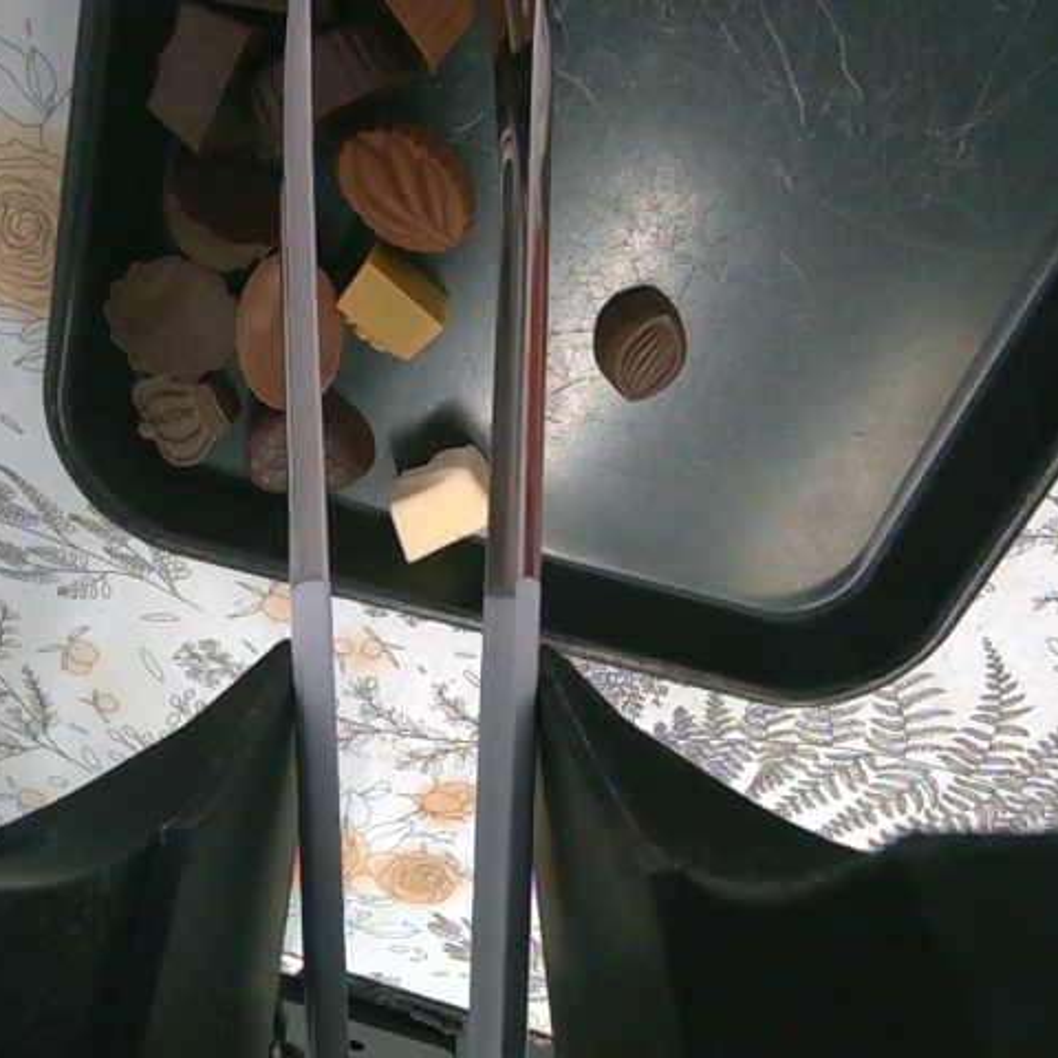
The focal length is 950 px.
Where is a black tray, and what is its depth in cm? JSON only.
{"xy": [924, 188], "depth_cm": 21.9}
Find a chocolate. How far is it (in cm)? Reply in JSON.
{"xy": [638, 320], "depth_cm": 22.4}
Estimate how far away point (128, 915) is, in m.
0.06
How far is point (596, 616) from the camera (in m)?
0.26
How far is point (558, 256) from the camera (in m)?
0.23
